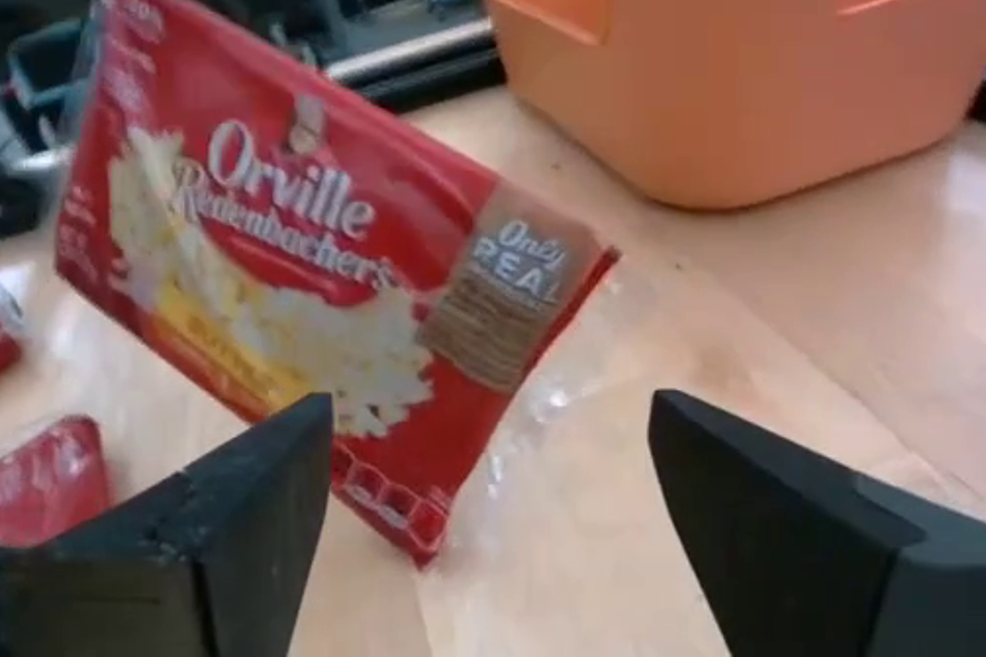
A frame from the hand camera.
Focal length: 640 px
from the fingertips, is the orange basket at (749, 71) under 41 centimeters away yep
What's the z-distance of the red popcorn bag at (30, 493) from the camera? 20.8 centimeters
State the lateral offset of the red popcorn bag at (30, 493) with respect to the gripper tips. left: 14.2 centimeters
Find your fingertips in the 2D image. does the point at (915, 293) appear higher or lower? higher
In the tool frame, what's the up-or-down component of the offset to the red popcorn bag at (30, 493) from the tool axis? down: 7.5 centimeters
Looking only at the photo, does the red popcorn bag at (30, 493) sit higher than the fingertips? nope
